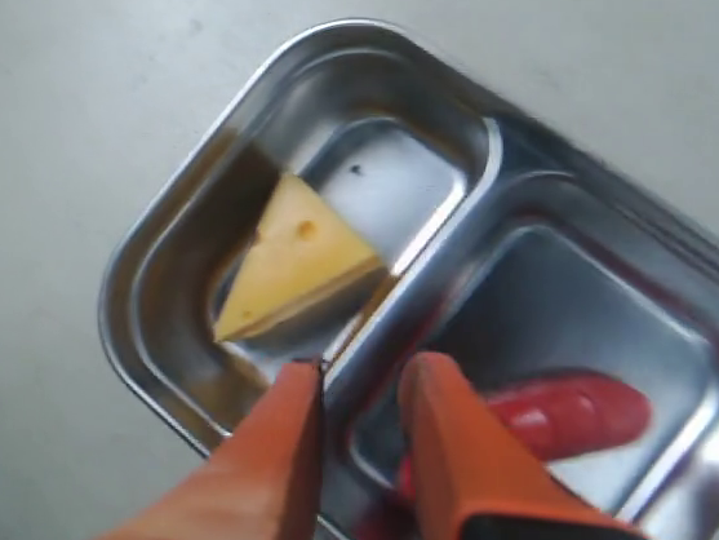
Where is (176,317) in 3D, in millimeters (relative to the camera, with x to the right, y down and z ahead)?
(-76, 19, 267)

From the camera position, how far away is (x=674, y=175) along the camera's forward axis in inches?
10.15

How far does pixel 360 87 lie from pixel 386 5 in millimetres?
55

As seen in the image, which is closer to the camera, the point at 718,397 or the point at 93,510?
the point at 718,397

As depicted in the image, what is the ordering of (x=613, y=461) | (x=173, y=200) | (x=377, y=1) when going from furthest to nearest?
(x=377, y=1)
(x=613, y=461)
(x=173, y=200)

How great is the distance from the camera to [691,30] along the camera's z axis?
26.0 cm

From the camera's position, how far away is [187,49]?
0.299 metres

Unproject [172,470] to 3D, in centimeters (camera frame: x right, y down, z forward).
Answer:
(-8.1, 8.7, 28.6)

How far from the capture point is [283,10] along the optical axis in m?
0.291

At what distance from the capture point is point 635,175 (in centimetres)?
26.1

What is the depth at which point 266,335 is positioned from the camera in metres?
0.278

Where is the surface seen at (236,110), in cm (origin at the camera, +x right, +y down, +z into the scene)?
(-4.4, -5.7, 22.6)

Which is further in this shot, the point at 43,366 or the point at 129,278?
the point at 43,366

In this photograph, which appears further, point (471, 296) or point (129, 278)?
point (471, 296)

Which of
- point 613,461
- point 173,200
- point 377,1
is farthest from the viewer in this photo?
point 377,1

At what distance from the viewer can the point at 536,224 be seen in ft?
0.866

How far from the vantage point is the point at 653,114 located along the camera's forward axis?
261 mm

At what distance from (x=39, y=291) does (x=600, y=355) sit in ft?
0.824

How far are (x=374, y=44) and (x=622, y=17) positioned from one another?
0.117 meters

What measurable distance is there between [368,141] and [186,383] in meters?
0.125

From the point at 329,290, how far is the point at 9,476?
0.176m

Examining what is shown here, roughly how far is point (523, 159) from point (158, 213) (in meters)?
0.132

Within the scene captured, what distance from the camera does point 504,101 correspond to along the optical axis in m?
0.214
